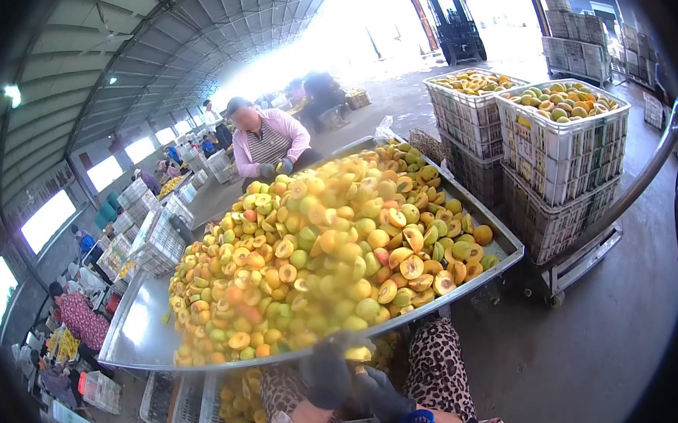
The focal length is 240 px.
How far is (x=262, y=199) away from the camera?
35.77 inches

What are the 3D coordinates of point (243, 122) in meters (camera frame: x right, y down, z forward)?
(-0.649, -0.608, 1.432)

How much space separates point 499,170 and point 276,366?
1.08 meters

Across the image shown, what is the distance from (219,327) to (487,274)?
2.668 feet

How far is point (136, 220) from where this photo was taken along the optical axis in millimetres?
3002

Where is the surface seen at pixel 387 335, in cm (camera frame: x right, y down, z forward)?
(16.7, 42.8, 72.2)

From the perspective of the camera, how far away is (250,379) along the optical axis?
674 mm

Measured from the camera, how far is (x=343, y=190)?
792 mm

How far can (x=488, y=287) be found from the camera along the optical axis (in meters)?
0.87

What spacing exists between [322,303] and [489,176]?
2.750 ft

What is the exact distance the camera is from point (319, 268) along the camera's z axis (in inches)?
27.87

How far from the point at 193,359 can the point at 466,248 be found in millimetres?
974

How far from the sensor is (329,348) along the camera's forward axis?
1.050ft

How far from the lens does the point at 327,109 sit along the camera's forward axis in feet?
11.98

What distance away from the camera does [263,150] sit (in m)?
1.53

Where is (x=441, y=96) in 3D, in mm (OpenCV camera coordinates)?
(500, -552, 967)
